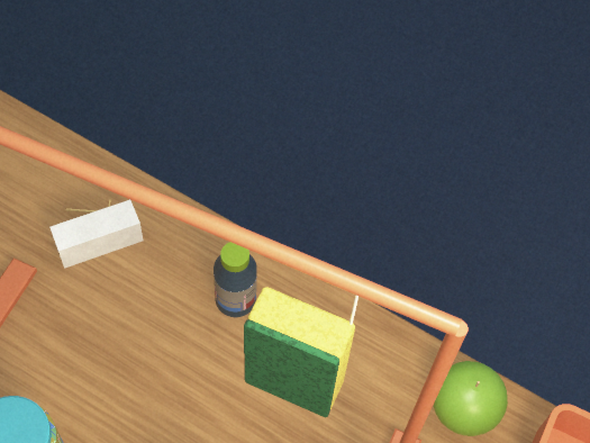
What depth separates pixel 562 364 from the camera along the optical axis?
2.146 meters

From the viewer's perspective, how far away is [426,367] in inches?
43.80

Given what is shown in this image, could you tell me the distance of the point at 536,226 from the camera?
2.315 meters

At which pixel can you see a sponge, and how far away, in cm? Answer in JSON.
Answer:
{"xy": [296, 351], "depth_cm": 71.2}

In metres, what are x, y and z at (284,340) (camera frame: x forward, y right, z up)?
(0.708, -0.007, -0.083)

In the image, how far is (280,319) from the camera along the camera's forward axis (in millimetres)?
716

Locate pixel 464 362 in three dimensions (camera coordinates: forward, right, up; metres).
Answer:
(1.056, 0.177, -0.147)

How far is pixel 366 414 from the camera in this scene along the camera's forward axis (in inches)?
42.60

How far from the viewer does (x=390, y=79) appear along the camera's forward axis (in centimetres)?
251.1

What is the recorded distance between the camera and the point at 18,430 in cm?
90.1

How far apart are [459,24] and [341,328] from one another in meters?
2.020

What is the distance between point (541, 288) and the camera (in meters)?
2.235

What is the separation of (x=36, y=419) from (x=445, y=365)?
1.334 feet

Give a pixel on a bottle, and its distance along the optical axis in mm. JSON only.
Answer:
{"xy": [235, 280], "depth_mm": 1063}
